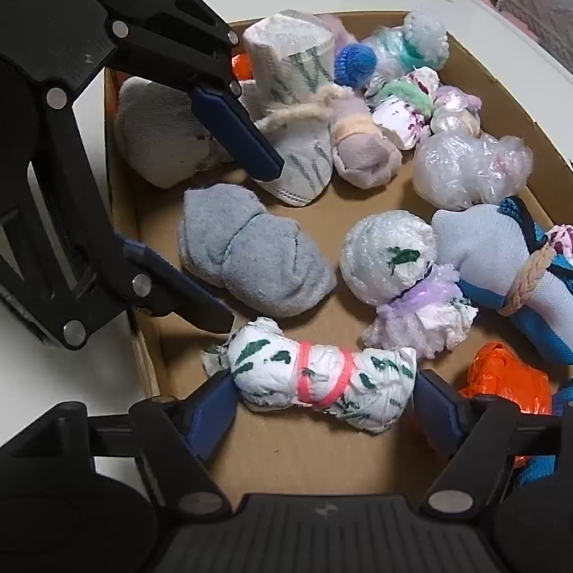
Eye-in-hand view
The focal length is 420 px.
Query: Hey, the place where the sock at x=256, y=254 is: how would the cardboard tray at x=294, y=451 have to move to get there, in the camera's left/right, up/down and forward/back? Give it in centimetres.
Result: left by 1.4, up by 8.0 and forward by 0.1
Query: Please say whether the sock is narrow enough for gripper fingers that open to 2.4 cm. (Y/N)
Result: N.
